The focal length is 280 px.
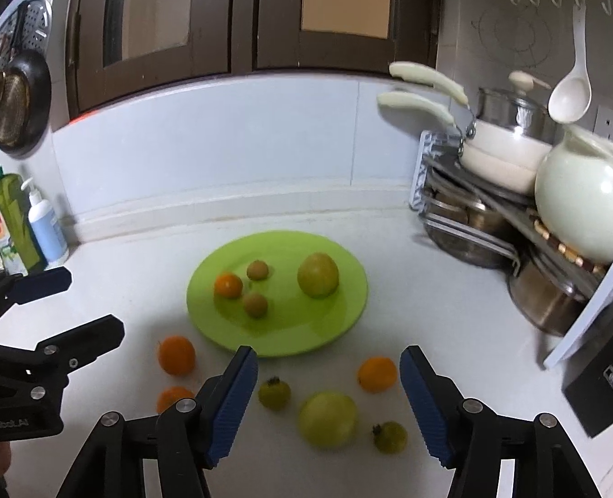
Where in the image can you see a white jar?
(590, 203)

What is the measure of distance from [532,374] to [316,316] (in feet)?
0.905

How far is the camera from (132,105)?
0.370 metres

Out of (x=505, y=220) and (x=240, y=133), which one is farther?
(x=240, y=133)

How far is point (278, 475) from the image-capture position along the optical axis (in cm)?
17.0

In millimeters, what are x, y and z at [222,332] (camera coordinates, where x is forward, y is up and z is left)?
(279, -87, 90)

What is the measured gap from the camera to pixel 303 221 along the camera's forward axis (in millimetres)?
503

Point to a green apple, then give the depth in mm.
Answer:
(327,420), 179 mm

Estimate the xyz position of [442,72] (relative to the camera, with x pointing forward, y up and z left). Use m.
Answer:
(0.443, 0.372, -0.266)

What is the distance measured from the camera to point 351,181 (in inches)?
20.59

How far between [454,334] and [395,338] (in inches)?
3.03

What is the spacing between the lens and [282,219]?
20.06 inches

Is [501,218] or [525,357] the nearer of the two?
[525,357]

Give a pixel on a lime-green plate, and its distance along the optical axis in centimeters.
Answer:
(325, 326), 28.7 centimeters

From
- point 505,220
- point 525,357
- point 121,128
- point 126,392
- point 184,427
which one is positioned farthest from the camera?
point 121,128

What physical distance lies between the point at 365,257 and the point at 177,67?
0.490m

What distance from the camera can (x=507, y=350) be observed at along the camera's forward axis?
0.258 m

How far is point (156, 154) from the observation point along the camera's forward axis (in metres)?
0.431

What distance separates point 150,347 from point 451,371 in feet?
1.110

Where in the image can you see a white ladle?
(570, 94)

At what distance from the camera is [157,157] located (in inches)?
17.16
